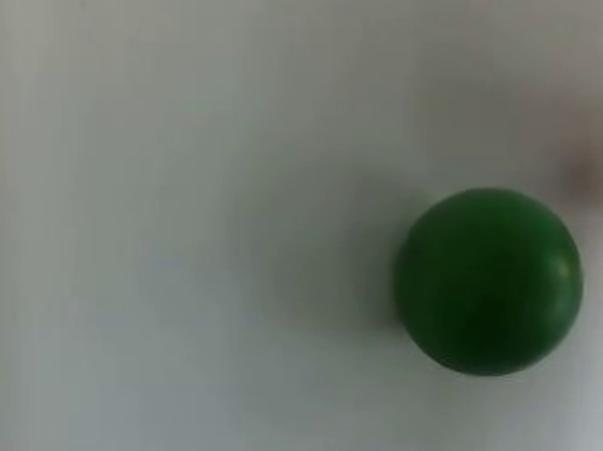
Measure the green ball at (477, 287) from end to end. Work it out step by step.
True size ≈ 4.4 cm
Edges: (405, 324), (572, 240)
Apparent size = sqrt((572 - 405)^2 + (324 - 240)^2) = 187 px
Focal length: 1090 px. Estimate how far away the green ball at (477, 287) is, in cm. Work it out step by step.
Distance from the camera = focal length * true size / apparent size = 1090 * 4.4 / 187 = 25.6 cm
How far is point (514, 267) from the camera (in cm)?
25.2
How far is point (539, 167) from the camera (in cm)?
29.6
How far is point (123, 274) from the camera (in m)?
0.24
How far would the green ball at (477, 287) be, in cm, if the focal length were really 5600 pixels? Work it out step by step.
Distance from the camera = focal length * true size / apparent size = 5600 * 4.4 / 187 = 131.8 cm
